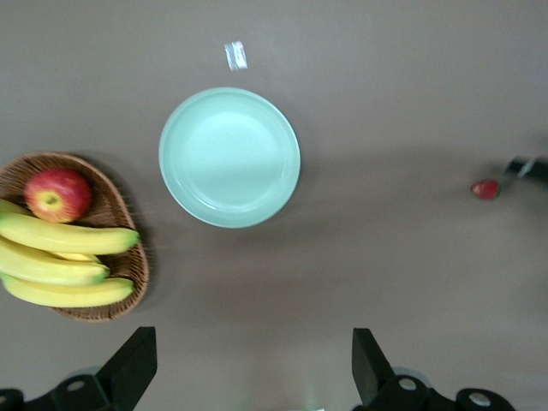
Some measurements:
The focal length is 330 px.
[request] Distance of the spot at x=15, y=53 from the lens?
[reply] 450 millimeters
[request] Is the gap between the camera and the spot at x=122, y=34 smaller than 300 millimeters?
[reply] nope
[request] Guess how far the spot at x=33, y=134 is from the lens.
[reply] 483 millimeters
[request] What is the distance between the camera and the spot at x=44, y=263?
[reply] 459 millimeters
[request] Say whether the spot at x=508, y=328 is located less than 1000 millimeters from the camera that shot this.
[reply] yep
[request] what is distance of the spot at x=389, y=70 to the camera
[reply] 457 millimeters
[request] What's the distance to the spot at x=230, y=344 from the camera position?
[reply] 600 millimeters
